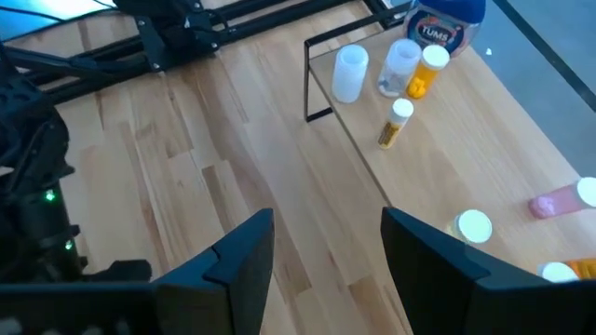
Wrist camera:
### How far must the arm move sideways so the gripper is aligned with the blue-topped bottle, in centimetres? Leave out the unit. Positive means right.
13.4

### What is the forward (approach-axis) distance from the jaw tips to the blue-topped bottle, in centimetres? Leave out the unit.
24.8

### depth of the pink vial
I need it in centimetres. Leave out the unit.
25.7

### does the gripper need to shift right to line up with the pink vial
yes

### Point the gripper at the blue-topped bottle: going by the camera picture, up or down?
up

